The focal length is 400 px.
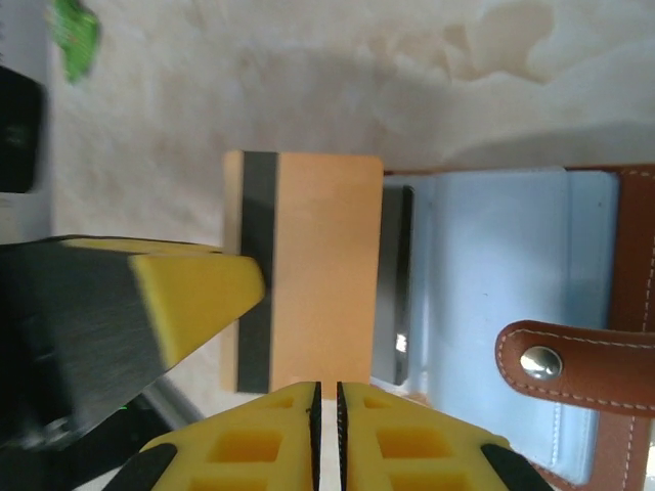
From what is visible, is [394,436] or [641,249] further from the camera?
[641,249]

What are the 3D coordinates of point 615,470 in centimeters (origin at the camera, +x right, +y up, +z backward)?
(8.5, -6.5, -11.8)

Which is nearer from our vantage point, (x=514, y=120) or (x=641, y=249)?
(x=641, y=249)

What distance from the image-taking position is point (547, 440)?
0.425 feet

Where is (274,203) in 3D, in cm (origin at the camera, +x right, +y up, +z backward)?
(-1.8, 1.6, -13.7)

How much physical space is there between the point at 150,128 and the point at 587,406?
334 mm

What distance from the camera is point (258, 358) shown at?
5.65 inches

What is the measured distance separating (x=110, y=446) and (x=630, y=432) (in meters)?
0.39

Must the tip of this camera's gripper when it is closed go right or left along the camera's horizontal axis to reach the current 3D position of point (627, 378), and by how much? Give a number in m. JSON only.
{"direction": "right", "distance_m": 0.073}

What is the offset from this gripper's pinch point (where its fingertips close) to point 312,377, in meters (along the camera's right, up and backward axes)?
(-0.006, -0.010, -0.050)

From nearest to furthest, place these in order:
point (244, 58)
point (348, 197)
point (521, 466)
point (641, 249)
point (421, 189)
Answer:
point (521, 466) < point (641, 249) < point (348, 197) < point (421, 189) < point (244, 58)

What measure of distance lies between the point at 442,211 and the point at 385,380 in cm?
8.0

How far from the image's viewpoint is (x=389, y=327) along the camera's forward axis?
176 mm

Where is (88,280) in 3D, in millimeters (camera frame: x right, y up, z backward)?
(-69, -9, -116)

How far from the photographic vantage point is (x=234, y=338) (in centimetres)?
14.4

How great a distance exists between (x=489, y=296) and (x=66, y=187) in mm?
508

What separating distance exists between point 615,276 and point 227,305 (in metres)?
0.12

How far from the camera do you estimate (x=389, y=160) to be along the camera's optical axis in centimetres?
18.1

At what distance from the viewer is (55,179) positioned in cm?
49.9

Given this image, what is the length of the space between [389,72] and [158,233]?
9.41 inches

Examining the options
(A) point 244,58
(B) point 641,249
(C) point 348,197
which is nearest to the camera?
(B) point 641,249

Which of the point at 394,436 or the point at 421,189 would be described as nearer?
the point at 394,436

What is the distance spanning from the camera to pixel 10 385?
12.1 cm

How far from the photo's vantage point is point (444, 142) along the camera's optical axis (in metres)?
0.16

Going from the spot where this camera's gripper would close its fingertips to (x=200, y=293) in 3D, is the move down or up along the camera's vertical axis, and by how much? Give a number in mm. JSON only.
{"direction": "up", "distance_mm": 22}

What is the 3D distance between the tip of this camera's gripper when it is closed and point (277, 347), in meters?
0.05

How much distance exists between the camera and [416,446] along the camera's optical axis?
2.82 inches
